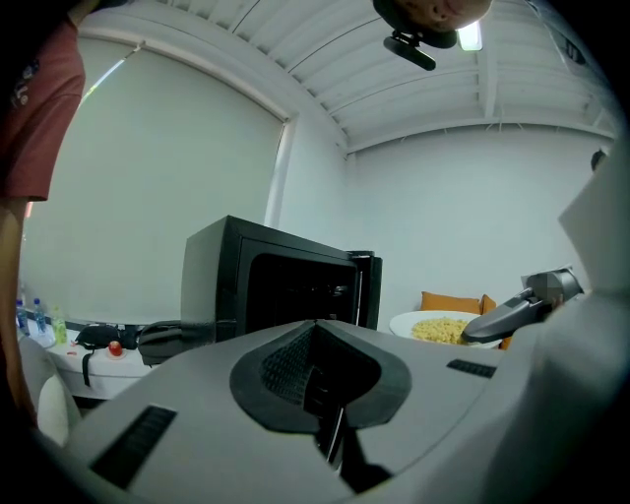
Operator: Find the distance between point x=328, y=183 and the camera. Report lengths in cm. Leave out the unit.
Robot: 162
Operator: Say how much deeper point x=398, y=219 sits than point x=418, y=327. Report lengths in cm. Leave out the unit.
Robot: 137
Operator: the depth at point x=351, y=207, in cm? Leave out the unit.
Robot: 189
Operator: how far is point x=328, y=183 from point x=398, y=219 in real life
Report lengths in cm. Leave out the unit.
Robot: 89
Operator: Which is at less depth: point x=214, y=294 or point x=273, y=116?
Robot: point x=214, y=294
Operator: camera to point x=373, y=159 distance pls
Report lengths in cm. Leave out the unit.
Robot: 180
